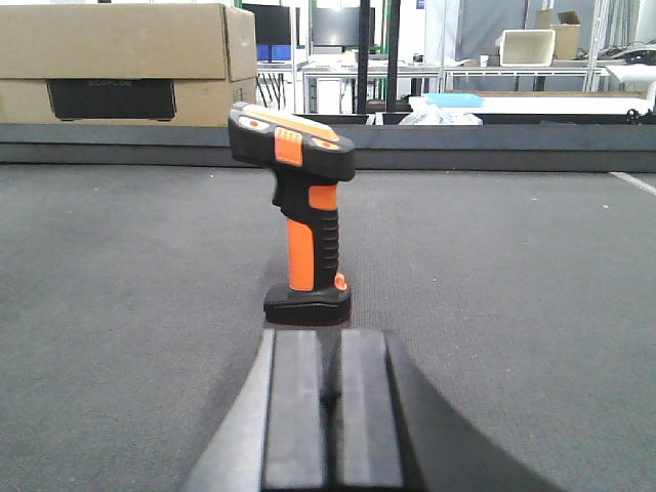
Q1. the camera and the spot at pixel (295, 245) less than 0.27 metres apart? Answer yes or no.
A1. no

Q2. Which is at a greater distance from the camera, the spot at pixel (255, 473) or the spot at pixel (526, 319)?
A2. the spot at pixel (526, 319)

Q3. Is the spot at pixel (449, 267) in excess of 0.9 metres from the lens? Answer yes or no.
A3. no

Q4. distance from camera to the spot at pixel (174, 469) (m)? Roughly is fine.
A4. about 0.30 metres

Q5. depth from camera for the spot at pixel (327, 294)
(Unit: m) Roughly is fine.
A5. about 0.44 metres

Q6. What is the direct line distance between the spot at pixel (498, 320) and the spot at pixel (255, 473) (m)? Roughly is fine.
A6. about 0.41 metres

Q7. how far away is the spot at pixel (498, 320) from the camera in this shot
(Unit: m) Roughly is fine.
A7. about 0.45 metres

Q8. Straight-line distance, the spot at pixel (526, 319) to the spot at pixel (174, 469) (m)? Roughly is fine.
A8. about 0.31 metres

